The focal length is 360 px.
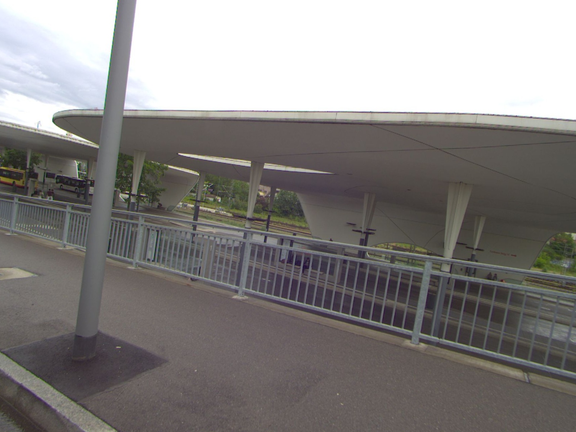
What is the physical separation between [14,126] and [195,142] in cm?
2366

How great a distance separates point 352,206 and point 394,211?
549 cm

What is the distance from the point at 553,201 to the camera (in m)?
13.8

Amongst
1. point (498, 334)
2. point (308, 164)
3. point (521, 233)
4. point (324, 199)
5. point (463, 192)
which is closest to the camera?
point (463, 192)

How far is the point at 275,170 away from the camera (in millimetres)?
26740

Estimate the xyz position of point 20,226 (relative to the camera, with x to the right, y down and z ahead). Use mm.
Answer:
(-6720, 265, 8796)

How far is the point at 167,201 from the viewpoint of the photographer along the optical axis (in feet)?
216

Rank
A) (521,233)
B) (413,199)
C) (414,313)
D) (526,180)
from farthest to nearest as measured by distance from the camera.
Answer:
(521,233) > (413,199) > (414,313) > (526,180)

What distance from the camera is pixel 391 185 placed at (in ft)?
57.9

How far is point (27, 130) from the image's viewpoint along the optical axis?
1179 inches

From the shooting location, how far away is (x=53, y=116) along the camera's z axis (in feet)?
63.8

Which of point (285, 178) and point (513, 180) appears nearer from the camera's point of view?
point (513, 180)

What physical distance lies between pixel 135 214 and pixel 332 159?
26.6ft

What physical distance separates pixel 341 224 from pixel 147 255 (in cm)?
4300

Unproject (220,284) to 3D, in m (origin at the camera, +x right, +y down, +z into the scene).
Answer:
(-3.92, 3.85, 20.51)

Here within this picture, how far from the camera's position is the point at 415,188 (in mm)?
17393

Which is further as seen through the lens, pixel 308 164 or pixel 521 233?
pixel 521 233

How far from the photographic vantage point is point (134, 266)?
647cm

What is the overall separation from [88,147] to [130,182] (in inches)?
198

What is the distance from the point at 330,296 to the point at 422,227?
24763 millimetres

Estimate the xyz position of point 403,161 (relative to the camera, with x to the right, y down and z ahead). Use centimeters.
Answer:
(365, -165, 1138)

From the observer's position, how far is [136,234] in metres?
6.62

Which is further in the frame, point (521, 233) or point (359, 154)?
point (521, 233)
